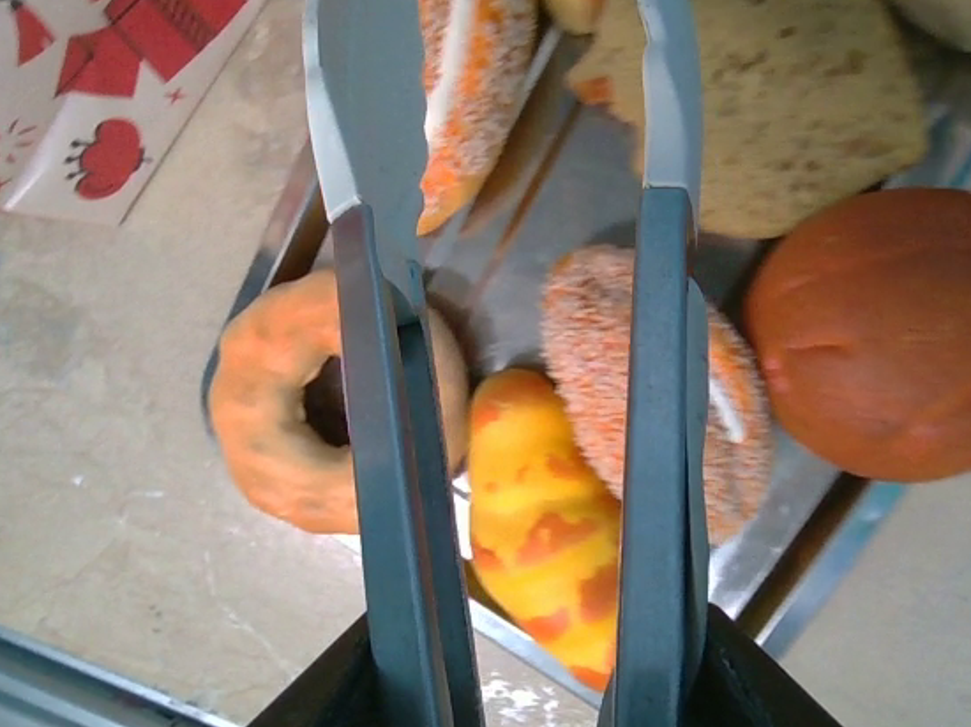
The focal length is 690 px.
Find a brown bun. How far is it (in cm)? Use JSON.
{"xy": [913, 318], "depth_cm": 19.3}
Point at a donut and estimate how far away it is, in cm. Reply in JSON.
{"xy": [278, 344], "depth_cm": 26.3}
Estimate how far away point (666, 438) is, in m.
0.082
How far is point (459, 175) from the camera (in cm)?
23.5
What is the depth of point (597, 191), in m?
0.261
